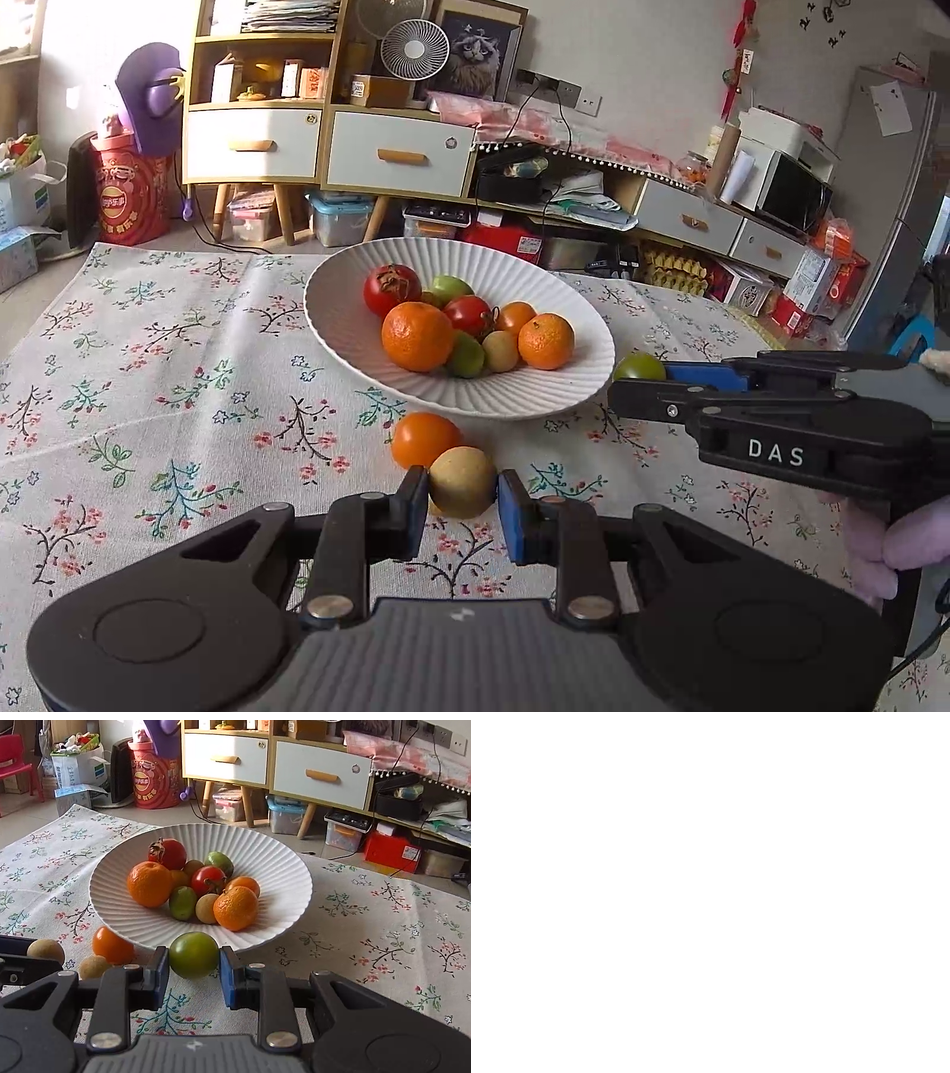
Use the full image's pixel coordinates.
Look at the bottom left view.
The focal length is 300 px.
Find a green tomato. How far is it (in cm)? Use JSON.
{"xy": [193, 955], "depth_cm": 12.9}
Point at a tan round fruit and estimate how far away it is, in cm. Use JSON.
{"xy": [207, 908], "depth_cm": 25.6}
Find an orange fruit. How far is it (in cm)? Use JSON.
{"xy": [111, 944], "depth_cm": 22.9}
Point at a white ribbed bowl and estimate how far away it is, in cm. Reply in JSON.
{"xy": [280, 868], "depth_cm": 29.8}
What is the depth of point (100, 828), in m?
0.47
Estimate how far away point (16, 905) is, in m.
0.31
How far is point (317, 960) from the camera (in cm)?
23.4
